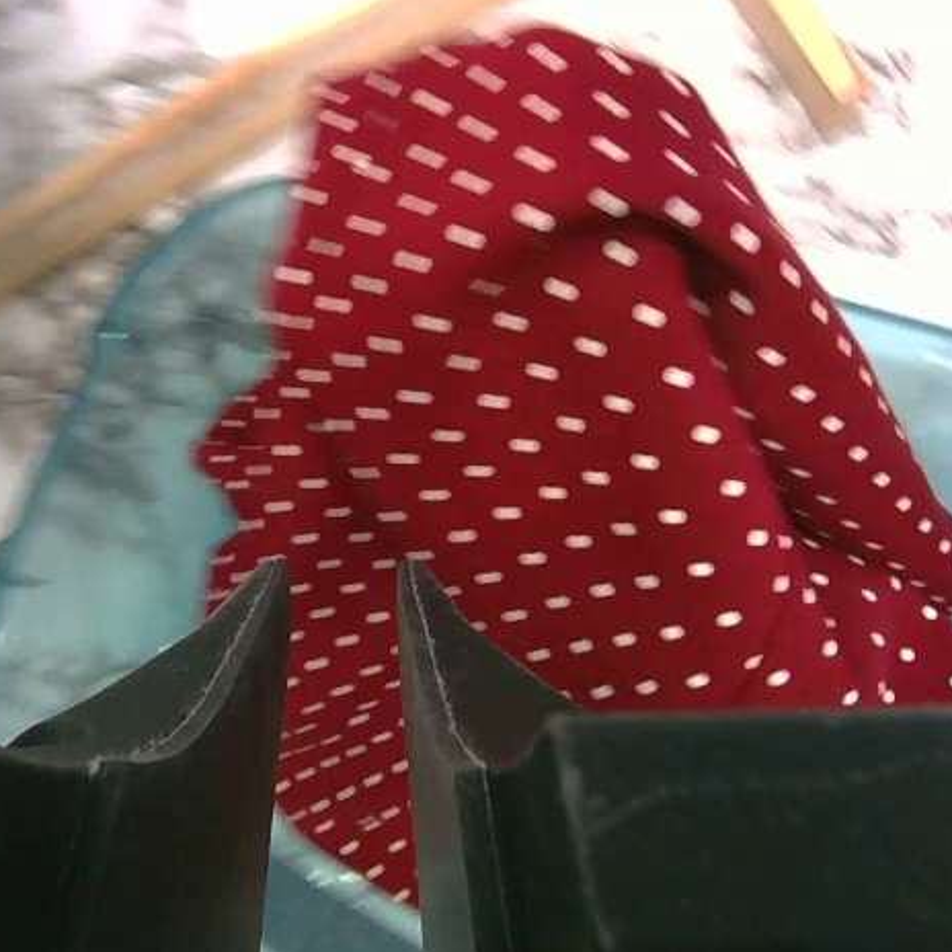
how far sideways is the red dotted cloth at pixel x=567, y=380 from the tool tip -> right by 0.046 m
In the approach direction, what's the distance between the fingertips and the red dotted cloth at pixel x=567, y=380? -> around 0.040 m
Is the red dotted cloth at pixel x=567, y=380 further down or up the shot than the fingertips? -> up
